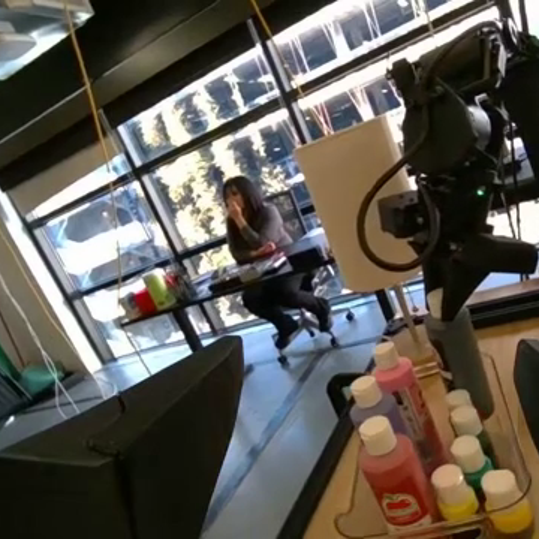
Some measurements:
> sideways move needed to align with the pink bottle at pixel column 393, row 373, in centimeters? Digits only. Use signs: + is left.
-5.2
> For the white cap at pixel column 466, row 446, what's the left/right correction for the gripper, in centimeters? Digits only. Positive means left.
-11.3
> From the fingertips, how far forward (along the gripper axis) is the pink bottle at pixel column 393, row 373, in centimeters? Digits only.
34.8
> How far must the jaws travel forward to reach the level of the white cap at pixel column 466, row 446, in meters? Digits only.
0.270
